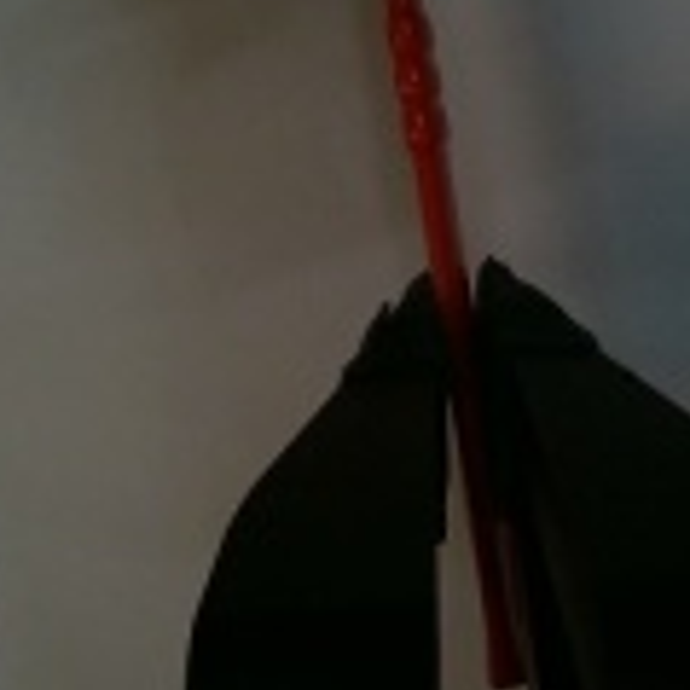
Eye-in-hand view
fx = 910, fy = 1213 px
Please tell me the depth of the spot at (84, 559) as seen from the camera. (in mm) 204 millimetres
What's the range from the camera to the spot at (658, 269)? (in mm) 157 millimetres
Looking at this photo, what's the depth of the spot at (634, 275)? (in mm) 158 millimetres
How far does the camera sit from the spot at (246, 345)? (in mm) 182 millimetres
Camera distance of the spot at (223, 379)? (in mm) 185 millimetres
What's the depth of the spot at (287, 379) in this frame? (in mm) 181 millimetres
